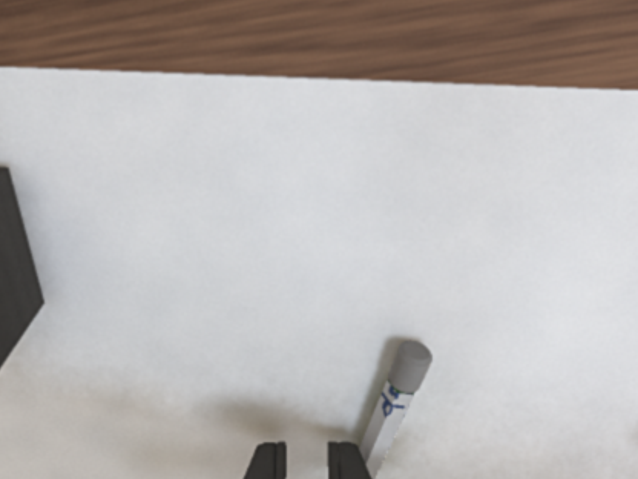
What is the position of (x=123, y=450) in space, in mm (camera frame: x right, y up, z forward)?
(-54, -58, 134)

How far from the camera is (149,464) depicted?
0.138m

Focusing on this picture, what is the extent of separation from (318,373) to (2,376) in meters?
0.077

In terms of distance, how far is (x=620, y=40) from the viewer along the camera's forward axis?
0.249 ft

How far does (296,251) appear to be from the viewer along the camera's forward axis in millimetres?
97

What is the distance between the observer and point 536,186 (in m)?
0.089

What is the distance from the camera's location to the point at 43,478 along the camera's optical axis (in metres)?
0.142

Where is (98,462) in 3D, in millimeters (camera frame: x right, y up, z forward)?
(-63, -63, 138)

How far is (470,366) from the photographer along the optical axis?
0.379 feet

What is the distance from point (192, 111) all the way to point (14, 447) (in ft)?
0.375

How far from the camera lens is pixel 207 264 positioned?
0.099 m

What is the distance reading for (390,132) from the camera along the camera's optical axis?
0.083 m
